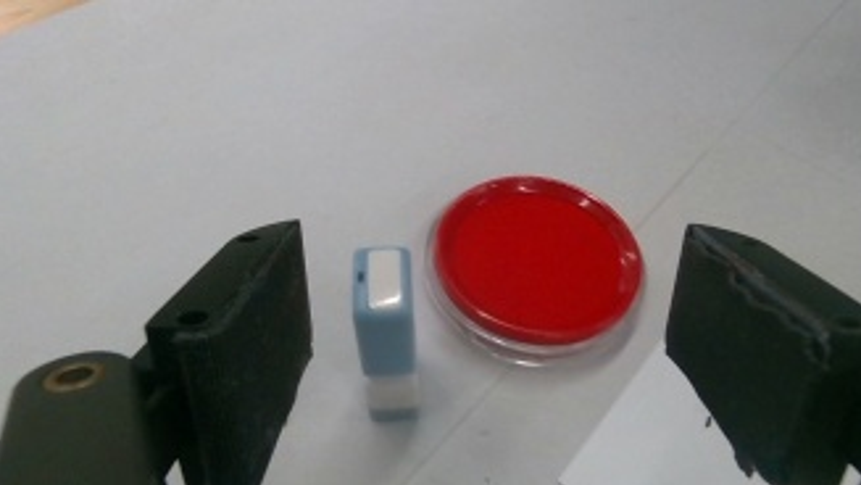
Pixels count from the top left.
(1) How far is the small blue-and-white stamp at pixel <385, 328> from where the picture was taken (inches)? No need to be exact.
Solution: Maybe 6 inches.
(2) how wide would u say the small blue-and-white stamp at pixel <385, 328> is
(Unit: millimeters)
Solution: Around 15 millimeters, I'd say.
